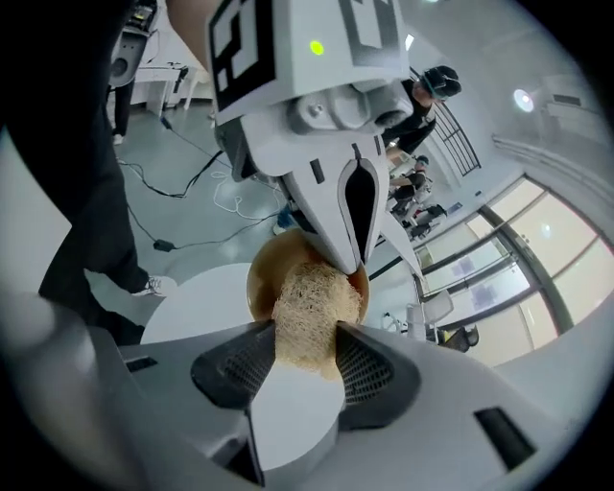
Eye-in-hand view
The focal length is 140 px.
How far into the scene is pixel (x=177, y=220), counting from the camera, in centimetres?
Around 88.1 cm.
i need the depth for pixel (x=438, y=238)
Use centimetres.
Around 308.6 cm.
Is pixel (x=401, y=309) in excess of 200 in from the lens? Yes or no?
No.
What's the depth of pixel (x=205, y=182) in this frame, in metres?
Around 1.156 m.
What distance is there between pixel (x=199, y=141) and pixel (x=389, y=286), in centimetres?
Around 351.9 cm.
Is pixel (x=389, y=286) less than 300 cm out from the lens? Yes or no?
Yes.
